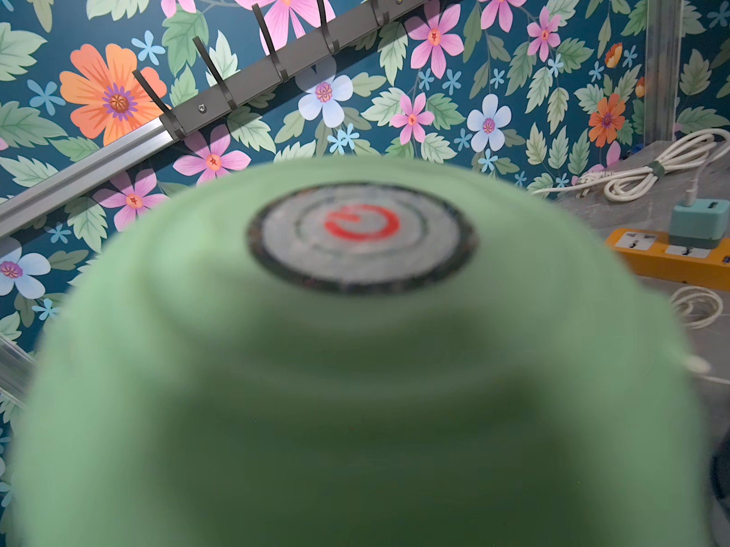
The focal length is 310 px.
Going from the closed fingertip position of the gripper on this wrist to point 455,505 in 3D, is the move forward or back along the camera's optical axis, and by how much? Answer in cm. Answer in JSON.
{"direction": "back", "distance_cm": 2.1}

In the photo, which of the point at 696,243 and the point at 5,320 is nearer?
the point at 696,243

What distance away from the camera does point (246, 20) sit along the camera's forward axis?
39.7cm

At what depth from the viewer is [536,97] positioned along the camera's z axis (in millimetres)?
550

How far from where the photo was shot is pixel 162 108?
0.368 metres

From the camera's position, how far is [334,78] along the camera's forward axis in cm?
45.4

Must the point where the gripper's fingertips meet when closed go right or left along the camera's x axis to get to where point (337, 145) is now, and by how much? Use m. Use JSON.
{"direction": "left", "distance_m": 0.043}

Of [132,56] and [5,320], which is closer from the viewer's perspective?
[132,56]

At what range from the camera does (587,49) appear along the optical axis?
547 mm

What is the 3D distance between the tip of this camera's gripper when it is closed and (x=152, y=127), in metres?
0.457

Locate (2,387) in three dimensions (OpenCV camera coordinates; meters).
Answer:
(-0.529, 0.156, 0.436)

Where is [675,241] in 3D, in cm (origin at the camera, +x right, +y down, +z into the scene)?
(37.3, -3.6, 37.2)

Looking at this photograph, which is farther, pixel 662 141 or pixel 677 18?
pixel 662 141

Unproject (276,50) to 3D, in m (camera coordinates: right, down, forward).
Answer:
(-0.120, -0.282, 0.414)

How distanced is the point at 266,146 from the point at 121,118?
180 mm

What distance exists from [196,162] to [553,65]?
60.8 centimetres

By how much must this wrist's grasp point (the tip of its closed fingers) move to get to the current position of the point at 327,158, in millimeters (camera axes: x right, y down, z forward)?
(-58, -219, 385)

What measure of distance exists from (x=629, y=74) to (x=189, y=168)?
79.3 centimetres

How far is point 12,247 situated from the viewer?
16.22 inches

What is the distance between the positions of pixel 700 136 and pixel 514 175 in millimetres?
277

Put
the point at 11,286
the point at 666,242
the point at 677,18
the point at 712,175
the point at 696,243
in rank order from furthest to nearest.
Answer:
the point at 677,18
the point at 712,175
the point at 11,286
the point at 666,242
the point at 696,243

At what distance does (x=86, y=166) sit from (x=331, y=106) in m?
0.331

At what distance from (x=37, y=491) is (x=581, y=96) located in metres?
0.777

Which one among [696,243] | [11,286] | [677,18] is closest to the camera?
[696,243]

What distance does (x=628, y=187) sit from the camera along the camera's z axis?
53.2 centimetres

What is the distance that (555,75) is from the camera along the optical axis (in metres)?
0.546

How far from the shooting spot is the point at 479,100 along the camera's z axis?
20.60 inches
